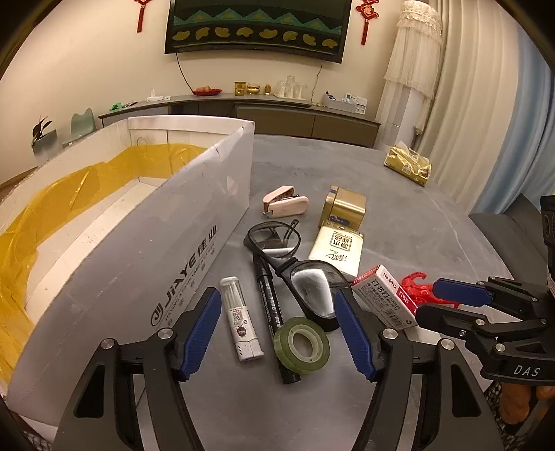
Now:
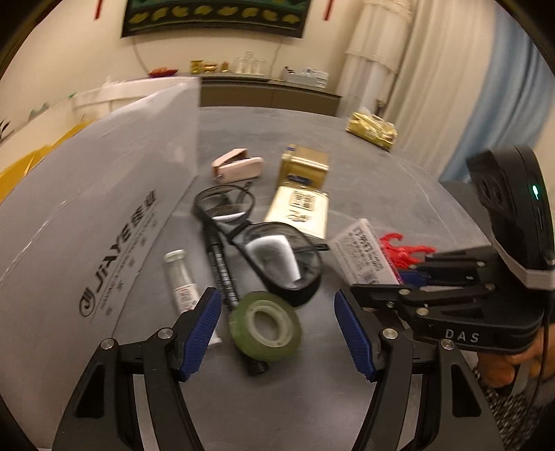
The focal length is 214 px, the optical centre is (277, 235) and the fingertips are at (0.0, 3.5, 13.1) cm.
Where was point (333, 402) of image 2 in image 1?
[349, 413]
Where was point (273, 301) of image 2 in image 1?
[309, 326]
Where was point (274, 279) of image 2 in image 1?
[312, 308]
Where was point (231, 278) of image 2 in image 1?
[277, 304]
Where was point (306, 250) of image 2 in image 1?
[341, 285]
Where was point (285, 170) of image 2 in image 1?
[327, 212]
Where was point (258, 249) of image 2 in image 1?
[300, 281]
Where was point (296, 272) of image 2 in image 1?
[330, 303]
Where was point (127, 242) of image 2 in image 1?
[192, 268]
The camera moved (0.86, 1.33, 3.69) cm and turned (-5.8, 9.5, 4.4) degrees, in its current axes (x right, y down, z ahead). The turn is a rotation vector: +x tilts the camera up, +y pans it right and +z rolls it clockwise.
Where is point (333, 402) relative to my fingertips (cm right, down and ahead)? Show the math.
Same point in image 1: (349, 413)
Lens distortion: too large to triangulate
Estimated depth ~ 12.0 cm
Right of the camera ~ 4.2 cm
Down from the camera ~ 12.6 cm
Offset = (right, down, depth) - fingertips = (4.2, 12.6, 12.0) - (0.0, 3.5, 13.1) = (4.2, 9.1, -1.1) cm
Would the fingertips close on that exact spot? no
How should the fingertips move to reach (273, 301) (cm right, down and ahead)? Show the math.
Same point in image 1: (309, 326)
Lens distortion: small
Without the rotation = (309, 326) rotated by (5.8, -9.5, -4.4) degrees = (279, 299)
Disparity in x = 279 - 273 = 6 px, too small to triangulate
Estimated depth ~ 14.1 cm
Right of the camera ~ -0.3 cm
Down from the camera ~ 4.5 cm
Offset = (right, down, depth) - fingertips = (-0.3, 4.5, 14.1) - (0.0, 3.5, 13.1) = (-0.3, 1.0, 1.0) cm
Would the fingertips close on that exact spot? maybe
